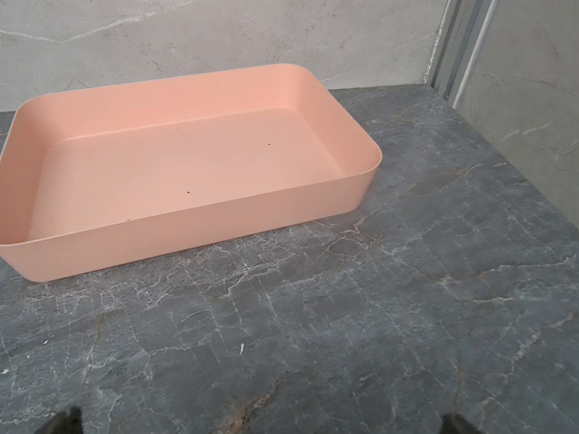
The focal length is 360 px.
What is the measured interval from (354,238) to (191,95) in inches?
8.72

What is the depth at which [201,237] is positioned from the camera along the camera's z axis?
0.830ft

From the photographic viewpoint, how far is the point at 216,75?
372 millimetres

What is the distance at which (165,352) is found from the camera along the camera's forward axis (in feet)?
0.678

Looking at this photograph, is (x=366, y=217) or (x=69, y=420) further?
(x=366, y=217)

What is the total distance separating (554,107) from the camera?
36.8 centimetres

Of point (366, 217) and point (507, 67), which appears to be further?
point (507, 67)

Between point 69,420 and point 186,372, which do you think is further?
point 186,372

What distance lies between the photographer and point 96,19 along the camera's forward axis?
37.4cm

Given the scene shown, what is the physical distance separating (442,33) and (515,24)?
84mm

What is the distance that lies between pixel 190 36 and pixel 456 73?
32.1 cm

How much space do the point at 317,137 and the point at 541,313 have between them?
9.04 inches

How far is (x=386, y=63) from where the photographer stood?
475mm

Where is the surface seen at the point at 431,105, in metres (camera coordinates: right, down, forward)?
(0.172, -0.127, 0.459)

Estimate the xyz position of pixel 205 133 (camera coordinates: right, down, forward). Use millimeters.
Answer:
(-88, -80, 370)

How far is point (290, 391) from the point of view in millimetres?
197

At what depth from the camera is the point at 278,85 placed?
40.0 cm

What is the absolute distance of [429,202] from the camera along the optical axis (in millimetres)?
323

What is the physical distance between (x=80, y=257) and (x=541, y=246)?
335mm

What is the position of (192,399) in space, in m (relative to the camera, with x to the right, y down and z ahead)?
(-0.053, 0.092, 0.189)

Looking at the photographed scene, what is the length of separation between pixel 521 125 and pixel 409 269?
24.2 cm

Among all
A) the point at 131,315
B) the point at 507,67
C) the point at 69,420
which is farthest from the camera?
the point at 507,67

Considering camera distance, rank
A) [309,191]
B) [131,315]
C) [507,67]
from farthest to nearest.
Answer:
[507,67] → [309,191] → [131,315]
